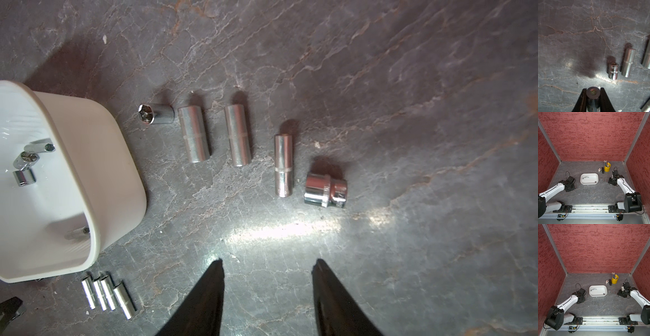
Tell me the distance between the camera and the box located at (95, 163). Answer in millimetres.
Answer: Approximately 172mm.
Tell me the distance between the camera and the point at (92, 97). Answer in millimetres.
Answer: The camera is 213mm from the point at (92, 97).
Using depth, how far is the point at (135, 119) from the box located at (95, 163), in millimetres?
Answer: About 56mm.
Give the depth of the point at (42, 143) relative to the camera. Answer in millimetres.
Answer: About 246mm from the camera.
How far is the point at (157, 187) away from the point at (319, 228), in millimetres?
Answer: They're about 179mm apart.
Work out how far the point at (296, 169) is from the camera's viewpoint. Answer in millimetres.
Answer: I'd estimate 163mm.
